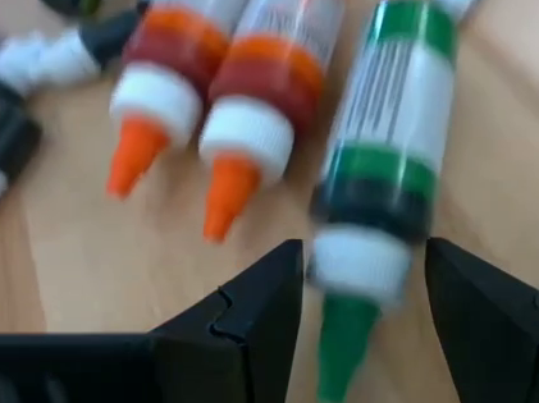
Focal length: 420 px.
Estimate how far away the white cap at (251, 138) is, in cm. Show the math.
Actual size ~ 2.7 cm
Opposite edges: (206, 122), (289, 152)
Size in the image = sqrt((289 - 206)**2 + (152 - 122)**2) = 88 px
Depth = focal length * actual size / size in the image = 420 * 2.7 / 88 = 12.9 cm
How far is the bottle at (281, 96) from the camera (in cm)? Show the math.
Actual size ~ 3.2 cm
Opposite edges: (216, 78), (317, 107)
Size in the image = sqrt((317 - 216)**2 + (107 - 78)**2) = 105 px
Depth = focal length * actual size / size in the image = 420 * 3.2 / 105 = 12.8 cm
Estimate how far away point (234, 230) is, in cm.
13.9
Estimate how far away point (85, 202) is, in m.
0.15
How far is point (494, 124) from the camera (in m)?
0.15
